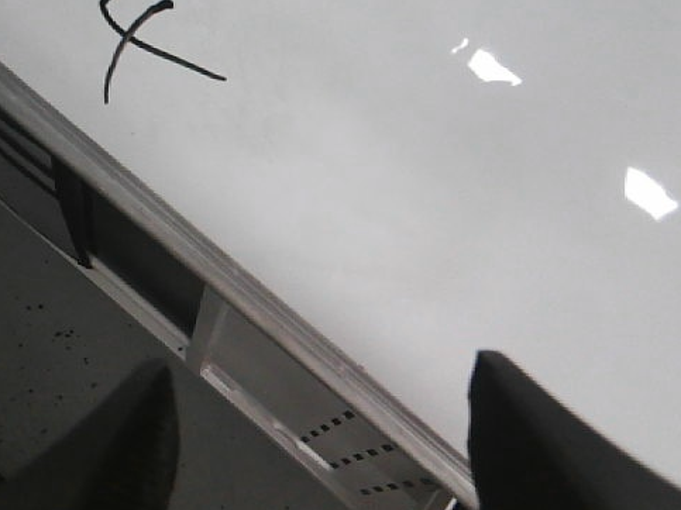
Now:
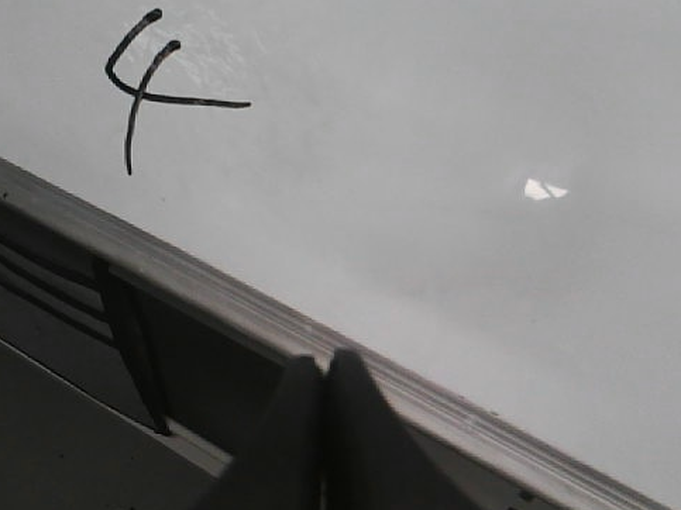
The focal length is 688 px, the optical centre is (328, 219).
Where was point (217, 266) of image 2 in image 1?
[170, 202]
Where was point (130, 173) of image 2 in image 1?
[106, 102]
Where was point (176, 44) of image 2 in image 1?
[169, 4]
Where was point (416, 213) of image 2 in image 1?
[342, 210]
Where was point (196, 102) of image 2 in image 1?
[177, 61]
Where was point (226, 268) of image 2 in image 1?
[177, 205]
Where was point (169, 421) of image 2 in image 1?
[92, 258]
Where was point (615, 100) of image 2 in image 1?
[512, 175]
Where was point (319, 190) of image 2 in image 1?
[268, 168]
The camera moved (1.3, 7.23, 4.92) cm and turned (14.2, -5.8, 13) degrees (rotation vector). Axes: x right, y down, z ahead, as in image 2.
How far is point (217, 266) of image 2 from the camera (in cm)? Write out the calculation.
In image 1: (170, 202)
Lens distortion: small
Corrected for the turn = (170, 202) rotated by (-14.2, 5.8, -13) degrees = (258, 402)
Shift in y = 402 - 266 = 136 px
Pixels from centre = 402 - 219 = 183 px
Depth = (focal length * move down - pixels from centre * move ahead) / shift = (688 * 7.23 - 183 * 4.92) / 136 = (4974.24 - 900.36) / 136 = 4073.88 / 136 = 30.0 cm
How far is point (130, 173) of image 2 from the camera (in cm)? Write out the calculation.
In image 1: (106, 102)
Lens distortion: small
Corrected for the turn = (106, 102) rotated by (-14.2, 5.8, -13) degrees = (180, 317)
Shift in y = 317 - 173 = 144 px
Pixels from centre = 317 - 219 = 98 px
Depth = (focal length * move down - pixels from centre * move ahead) / shift = (688 * 7.23 - 98 * 4.92) / 144 = (4974.24 - 482.16) / 144 = 4492.08 / 144 = 31.2 cm
